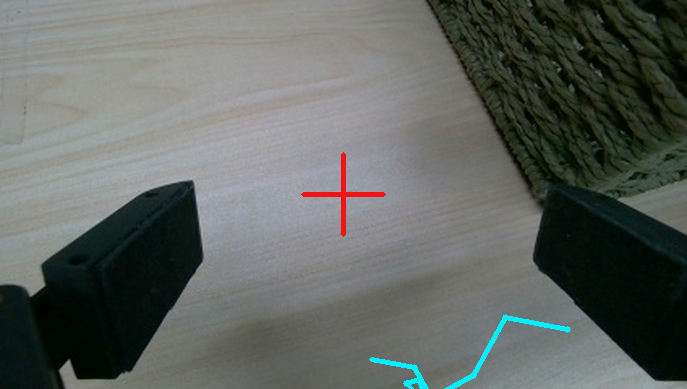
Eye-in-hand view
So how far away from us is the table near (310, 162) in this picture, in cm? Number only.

14.4

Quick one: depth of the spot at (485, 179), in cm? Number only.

14.6

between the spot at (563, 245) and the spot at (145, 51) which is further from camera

spot at (145, 51)

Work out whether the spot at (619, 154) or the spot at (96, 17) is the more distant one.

spot at (96, 17)

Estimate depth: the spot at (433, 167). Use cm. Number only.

14.7

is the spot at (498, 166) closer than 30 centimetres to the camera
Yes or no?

Yes.

